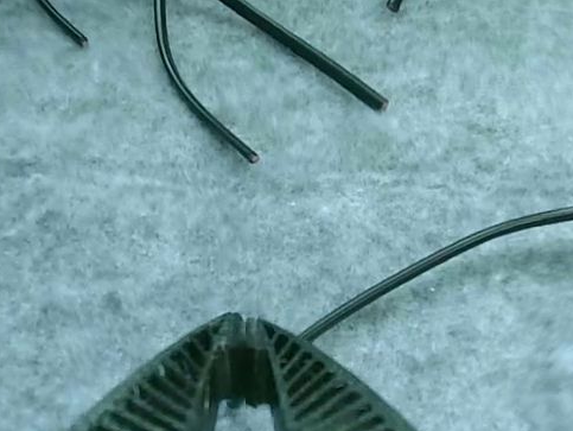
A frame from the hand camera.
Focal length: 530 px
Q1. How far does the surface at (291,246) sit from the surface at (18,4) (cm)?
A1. 14.9

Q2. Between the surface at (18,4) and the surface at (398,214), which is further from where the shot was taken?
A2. surface at (18,4)

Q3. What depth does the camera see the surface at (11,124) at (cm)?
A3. 18.6

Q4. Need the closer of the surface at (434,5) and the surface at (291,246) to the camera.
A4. surface at (291,246)

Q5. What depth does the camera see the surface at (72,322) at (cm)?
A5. 15.4

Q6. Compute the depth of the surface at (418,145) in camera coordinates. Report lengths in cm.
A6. 17.4

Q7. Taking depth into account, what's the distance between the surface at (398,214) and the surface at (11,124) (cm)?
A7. 13.4

